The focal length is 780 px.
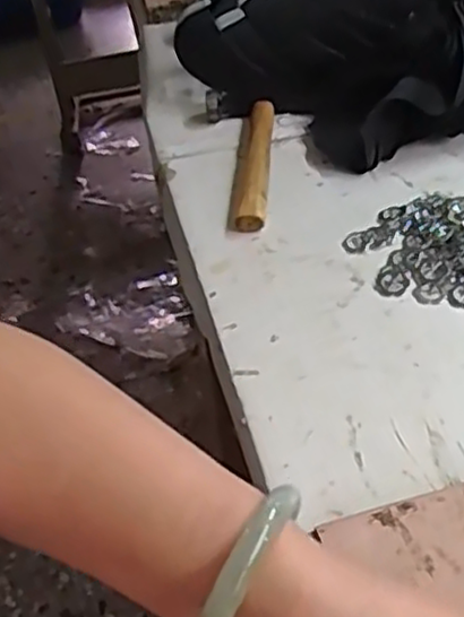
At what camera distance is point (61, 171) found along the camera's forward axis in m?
2.351

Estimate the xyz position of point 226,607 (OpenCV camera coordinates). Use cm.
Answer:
(-0.1, 9.7, 26.0)

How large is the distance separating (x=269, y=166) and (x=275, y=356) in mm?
248

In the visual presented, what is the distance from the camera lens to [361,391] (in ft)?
1.693

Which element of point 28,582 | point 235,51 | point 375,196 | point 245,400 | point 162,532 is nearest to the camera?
point 162,532

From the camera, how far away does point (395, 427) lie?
0.489m

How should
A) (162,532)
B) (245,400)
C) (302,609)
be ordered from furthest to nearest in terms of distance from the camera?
(245,400)
(162,532)
(302,609)

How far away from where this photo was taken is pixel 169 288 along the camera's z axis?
5.887ft

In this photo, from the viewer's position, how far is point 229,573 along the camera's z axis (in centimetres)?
26.1

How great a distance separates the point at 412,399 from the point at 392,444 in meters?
0.040

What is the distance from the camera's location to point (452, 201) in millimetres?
659

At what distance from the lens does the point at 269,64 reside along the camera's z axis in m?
0.846

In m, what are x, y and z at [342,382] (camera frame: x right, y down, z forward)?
(0.075, 0.050, 0.526)

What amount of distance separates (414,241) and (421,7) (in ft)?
1.034

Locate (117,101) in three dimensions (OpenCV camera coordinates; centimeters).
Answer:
(-37.1, -67.3, 249.2)

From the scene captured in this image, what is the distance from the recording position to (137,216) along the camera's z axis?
2059 mm

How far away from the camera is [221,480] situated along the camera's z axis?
0.923ft

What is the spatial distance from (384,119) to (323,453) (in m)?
0.352

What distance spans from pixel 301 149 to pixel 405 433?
0.385m

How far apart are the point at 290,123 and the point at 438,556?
0.536 m

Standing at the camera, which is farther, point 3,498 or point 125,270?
point 125,270

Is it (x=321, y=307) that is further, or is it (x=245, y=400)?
(x=321, y=307)

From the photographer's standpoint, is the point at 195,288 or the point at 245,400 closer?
the point at 245,400
